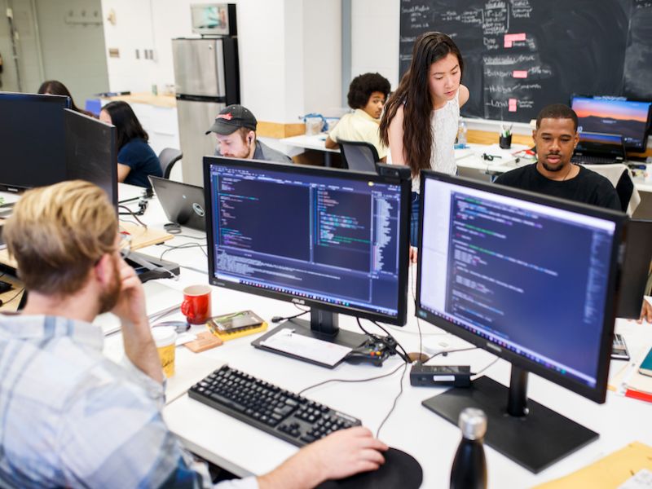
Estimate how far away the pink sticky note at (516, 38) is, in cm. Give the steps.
Edge pixels: (503, 41), (526, 39)
Actual size ≈ 16.3 cm
Size in pixels = √((526 − 503)² + (41 − 39)²) = 23 px
Focal length ≈ 630 px
Depth = focal length × actual size / size in pixels = 630 × 16.3 / 23 = 446.5 cm
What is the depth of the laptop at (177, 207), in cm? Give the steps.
Edge pixels: (149, 178), (204, 231)
Actual size ≈ 32.1 cm
Size in pixels = √((204 − 149)² + (231 − 178)²) = 76 px
Depth = focal length × actual size / size in pixels = 630 × 32.1 / 76 = 266.1 cm
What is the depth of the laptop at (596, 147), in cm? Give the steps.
Edge pixels: (574, 149), (625, 154)
Actual size ≈ 33.3 cm
Size in pixels = √((625 − 574)² + (154 − 149)²) = 51 px
Depth = focal length × actual size / size in pixels = 630 × 33.3 / 51 = 411.4 cm
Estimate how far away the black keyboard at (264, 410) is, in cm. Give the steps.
Edge pixels: (188, 391), (360, 424)
Actual size ≈ 38.2 cm
Size in pixels = √((360 − 188)² + (424 − 391)²) = 175 px
Depth = focal length × actual size / size in pixels = 630 × 38.2 / 175 = 137.5 cm
